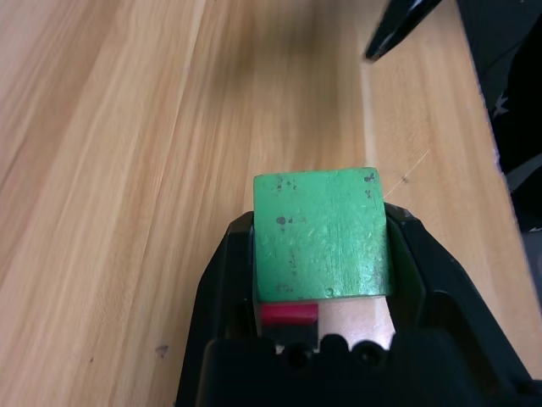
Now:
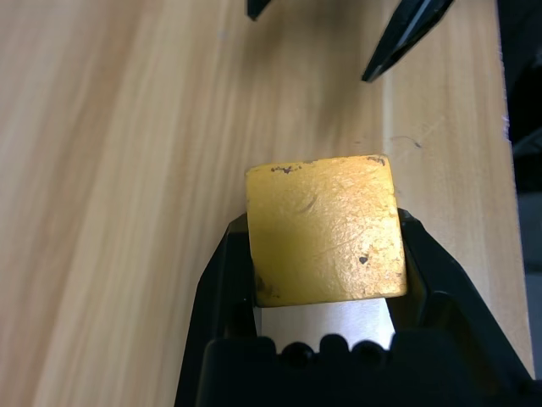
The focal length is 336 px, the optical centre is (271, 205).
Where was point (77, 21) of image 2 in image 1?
[29, 52]
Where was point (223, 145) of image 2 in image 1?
[187, 182]
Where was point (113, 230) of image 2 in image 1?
[45, 284]
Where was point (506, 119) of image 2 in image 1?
[495, 151]
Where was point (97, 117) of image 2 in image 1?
[41, 151]
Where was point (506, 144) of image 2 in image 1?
[499, 177]
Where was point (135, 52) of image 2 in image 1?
[91, 84]
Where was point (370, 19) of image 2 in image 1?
[345, 55]
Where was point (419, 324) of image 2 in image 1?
on the gripper
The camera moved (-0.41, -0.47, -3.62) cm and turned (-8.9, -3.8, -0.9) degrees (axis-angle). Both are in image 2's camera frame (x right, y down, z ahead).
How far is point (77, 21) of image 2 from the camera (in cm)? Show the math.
In image 1: (29, 52)
Lens distortion: small
With the camera's turn undone = (29, 52) rotated by (8.9, 3.8, 0.9) degrees = (45, -11)
Parallax in x = 45 - 77 = -32 px
Pixels from centre = 45 - 271 = -226 px
Depth = (focal length × move right - pixels from centre × move ahead) / parallax = (336 × (-0.41) - (-226) × (-3.62)) / (-32) = (-137.76 - 818.12) / (-32) = -955.88 / (-32) = 29.9 cm
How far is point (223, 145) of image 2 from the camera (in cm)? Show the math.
In image 1: (187, 182)
Lens distortion: small
With the camera's turn undone = (187, 182) rotated by (8.9, 3.8, 0.9) degrees = (209, 128)
Parallax in y = 128 - 145 = -17 px
Pixels from centre = 128 - 205 = -77 px
Depth = (focal length × move down - pixels from centre × move ahead) / parallax = (336 × (-0.47) - (-77) × (-3.62)) / (-17) = (-157.92 - 278.74) / (-17) = -436.66 / (-17) = 25.7 cm
